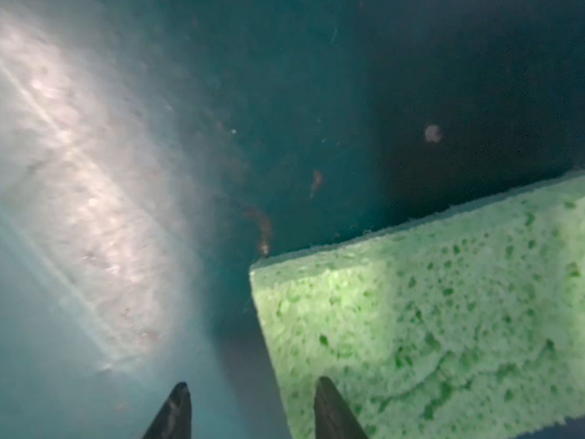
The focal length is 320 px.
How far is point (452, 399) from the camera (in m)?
0.096
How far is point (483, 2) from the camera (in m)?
0.092
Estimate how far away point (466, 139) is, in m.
0.102
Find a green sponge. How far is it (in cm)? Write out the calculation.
Position in the image: (477, 319)
Opposite edges: (451, 210), (515, 436)
Size in pixels = √((515 - 451)² + (436 - 210)²) = 235 px
Real size ≈ 6.8 cm
Depth = focal length × real size / size in pixels = 320 × 6.8 / 235 = 9.3 cm
